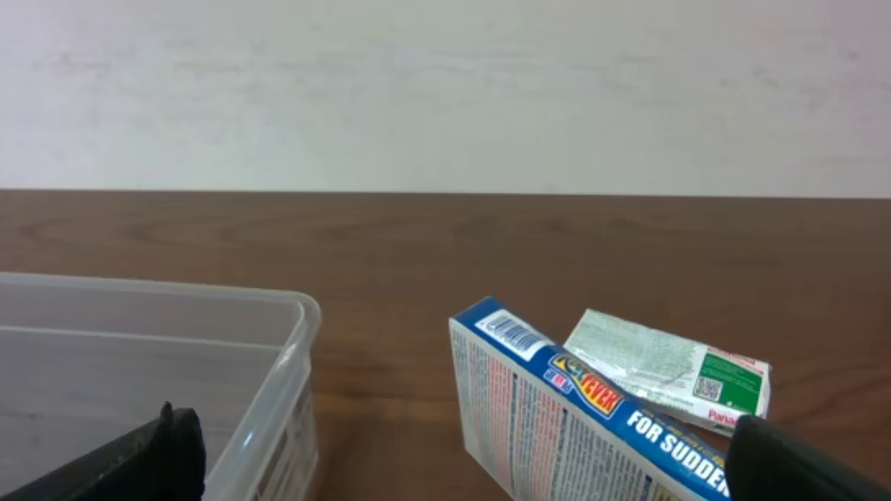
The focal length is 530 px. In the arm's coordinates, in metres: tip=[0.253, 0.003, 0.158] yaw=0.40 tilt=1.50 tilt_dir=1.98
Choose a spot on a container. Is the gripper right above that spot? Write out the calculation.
Container: pixel (72, 351)
Where the gripper would land: below the picture
Offset right in the picture ≈ -0.232 m
Offset up in the picture ≈ 0.173 m
Picture right, in the arm's axes = (cos(yaw), sin(yaw)) = (cos(0.40), sin(0.40)) = (0.921, 0.389)
Picture up, in the arm's axes = (-sin(yaw), cos(yaw)) = (-0.389, 0.921)
Move = offset right * picture right + offset up * picture up = -0.232 * (0.921, 0.389) + 0.173 * (-0.389, 0.921) = (-0.281, 0.069) m
Goal = tip + move = (0.253, 0.003) + (-0.281, 0.069) = (-0.028, 0.072) m
Length of the move = sqrt((-0.281)^2 + 0.069^2) = 0.289 m
Lined up (within 0.02 m)? 0.289 >= 0.02, so no
